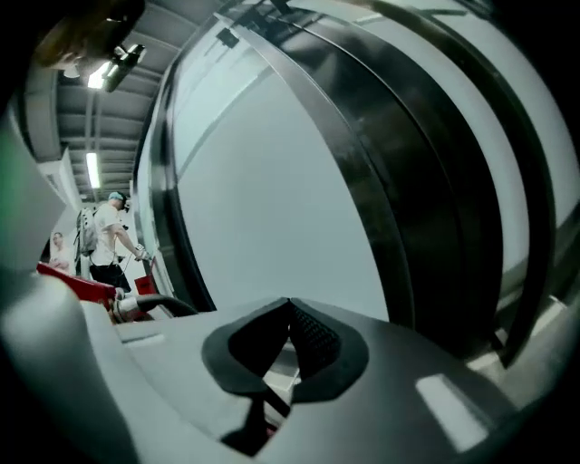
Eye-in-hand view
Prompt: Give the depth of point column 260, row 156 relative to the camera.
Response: Estimated at 0.268 m.

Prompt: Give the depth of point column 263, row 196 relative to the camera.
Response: Estimated at 0.276 m.

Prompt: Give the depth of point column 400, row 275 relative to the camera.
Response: Estimated at 0.103 m.

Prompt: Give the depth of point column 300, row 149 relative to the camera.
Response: Estimated at 0.225 m.

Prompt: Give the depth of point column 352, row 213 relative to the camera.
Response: Estimated at 0.198 m.

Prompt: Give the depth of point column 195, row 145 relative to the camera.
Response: Estimated at 0.398 m.

